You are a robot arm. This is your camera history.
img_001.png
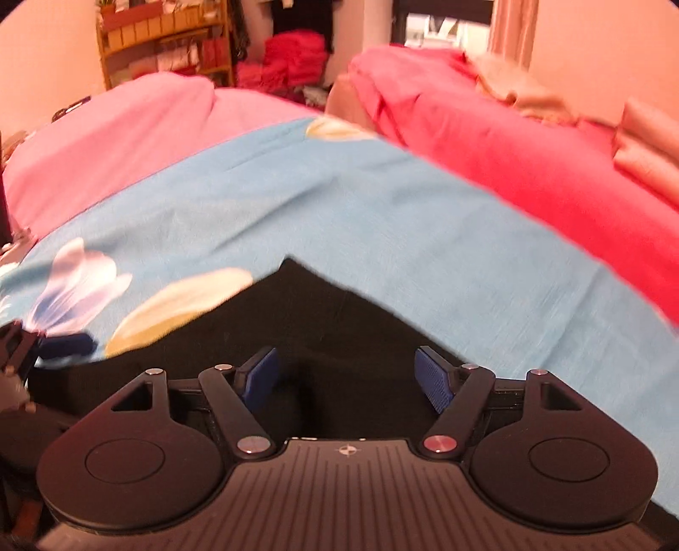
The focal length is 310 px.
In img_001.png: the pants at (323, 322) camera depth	8.6 inches
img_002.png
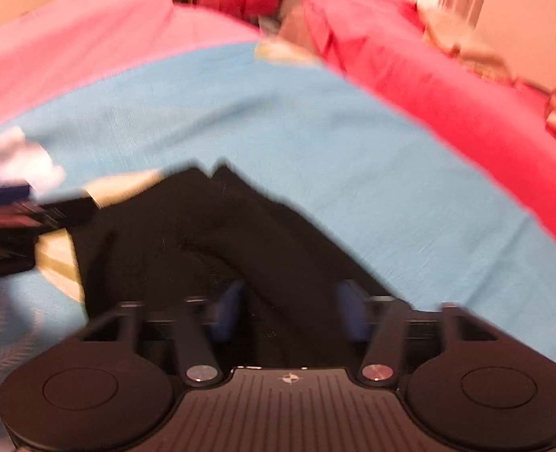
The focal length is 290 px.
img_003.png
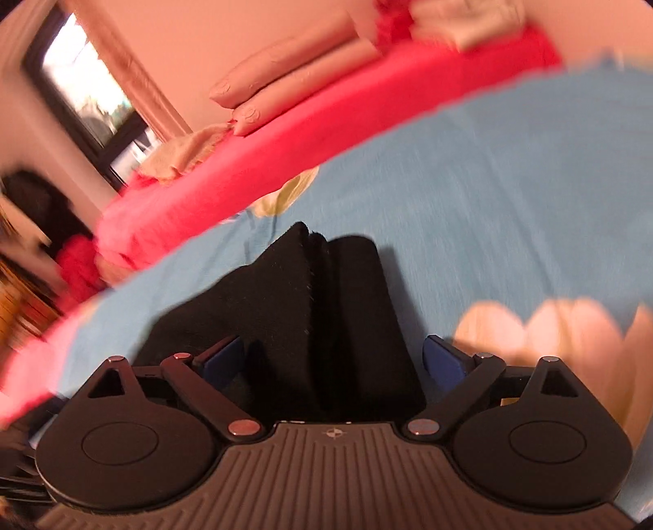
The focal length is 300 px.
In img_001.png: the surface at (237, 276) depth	10.0 inches
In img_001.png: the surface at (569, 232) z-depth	22.3 inches
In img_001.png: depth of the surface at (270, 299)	9.2 inches
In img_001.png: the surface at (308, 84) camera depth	70.3 inches
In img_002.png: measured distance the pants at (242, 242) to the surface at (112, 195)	5.0 inches
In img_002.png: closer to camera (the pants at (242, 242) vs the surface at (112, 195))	the pants at (242, 242)
